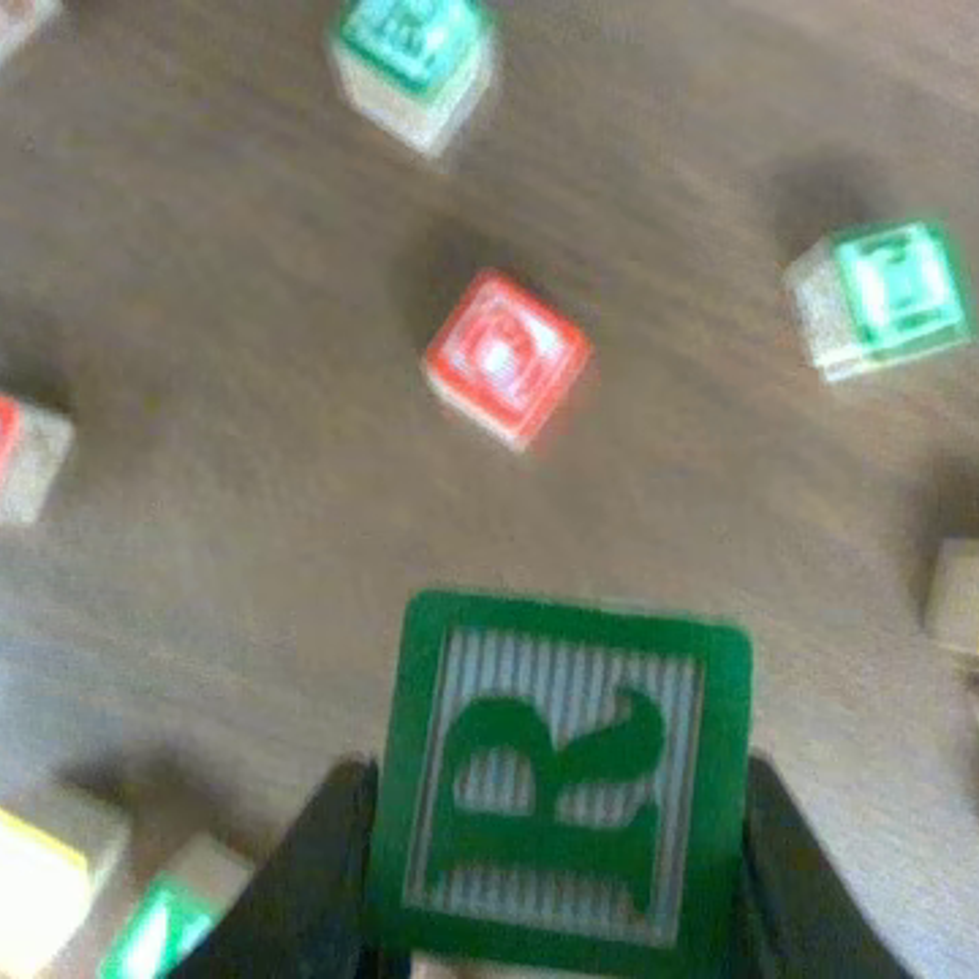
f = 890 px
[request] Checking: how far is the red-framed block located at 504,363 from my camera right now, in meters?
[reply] 0.223
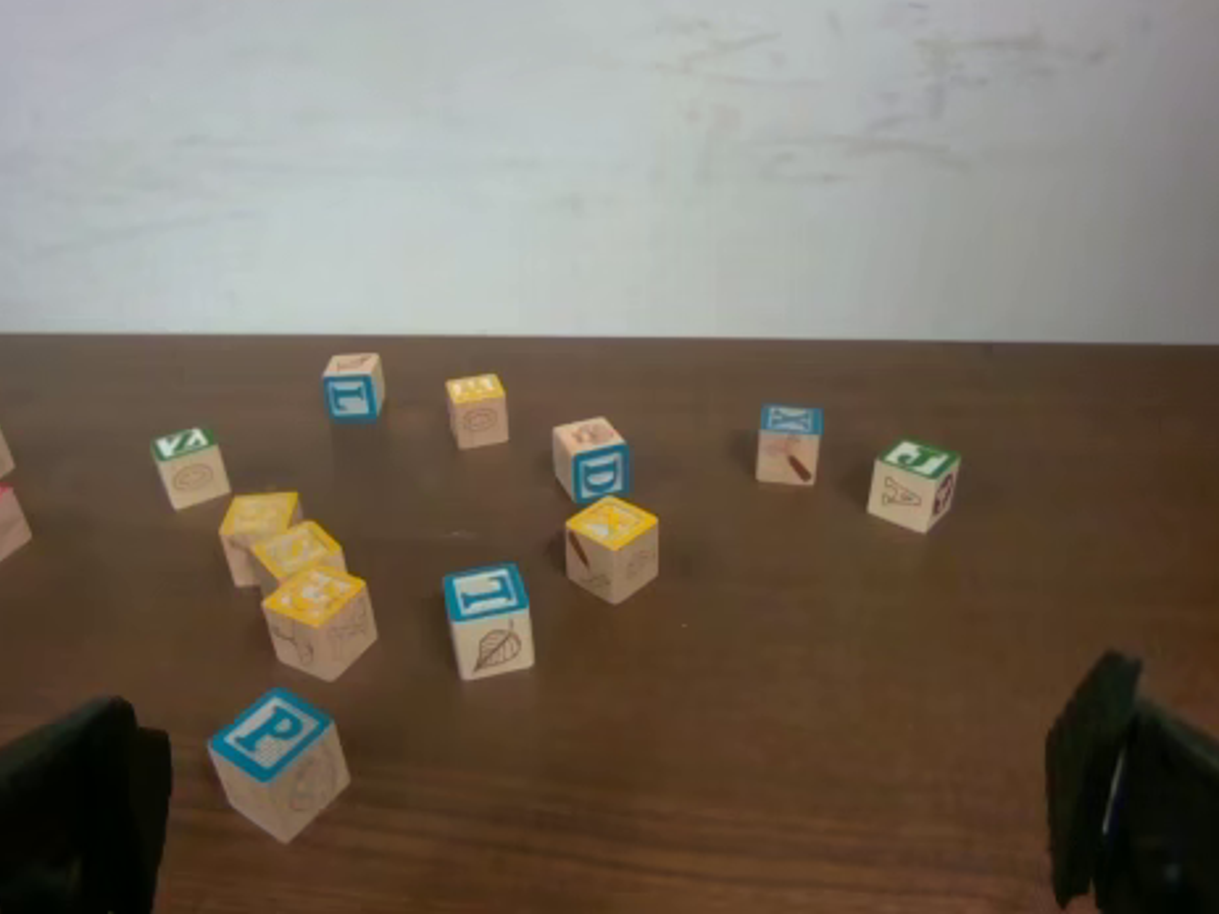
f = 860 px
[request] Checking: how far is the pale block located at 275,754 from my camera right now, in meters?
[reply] 0.270
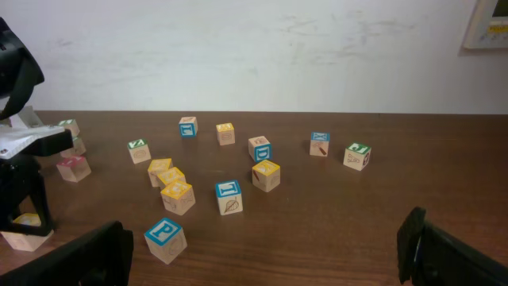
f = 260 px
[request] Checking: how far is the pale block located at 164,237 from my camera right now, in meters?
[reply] 0.271
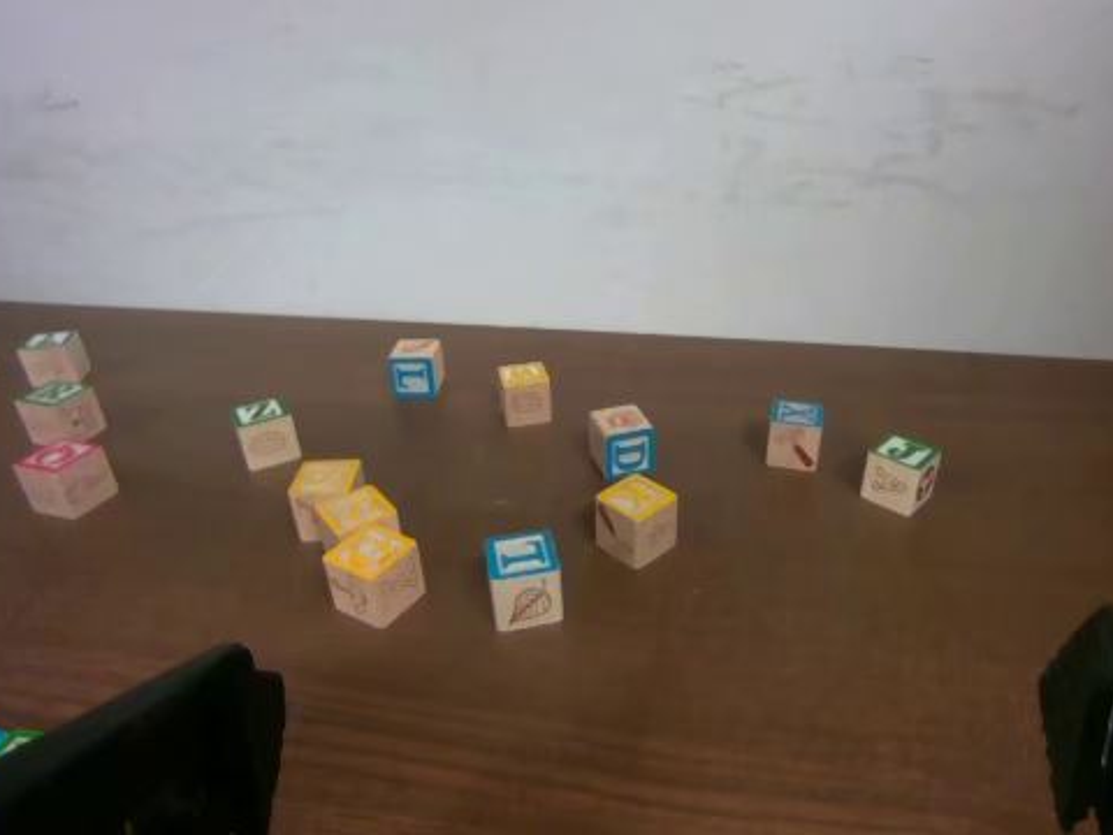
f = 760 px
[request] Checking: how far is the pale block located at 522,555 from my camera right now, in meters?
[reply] 0.332
